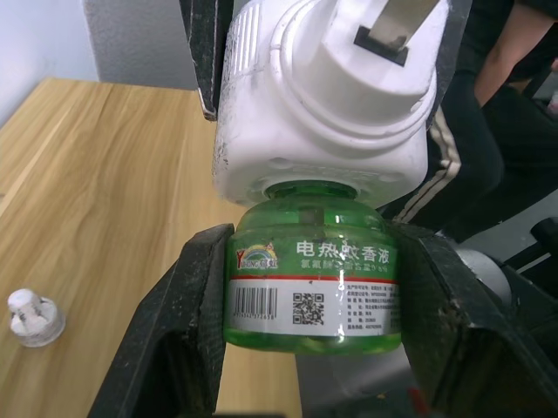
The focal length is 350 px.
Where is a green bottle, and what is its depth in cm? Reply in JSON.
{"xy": [312, 252], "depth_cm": 7.2}
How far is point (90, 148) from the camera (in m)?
0.364
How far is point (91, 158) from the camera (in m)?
0.353
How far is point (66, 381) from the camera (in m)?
0.206
